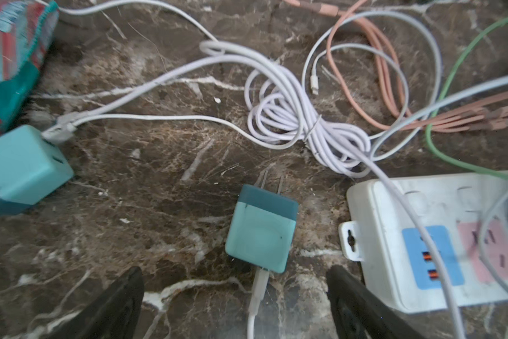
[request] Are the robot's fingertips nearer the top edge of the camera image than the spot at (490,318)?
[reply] Yes
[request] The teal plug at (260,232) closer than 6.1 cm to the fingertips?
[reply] Yes
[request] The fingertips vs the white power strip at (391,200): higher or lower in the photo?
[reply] Lower
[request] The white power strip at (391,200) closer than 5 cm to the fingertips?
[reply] No
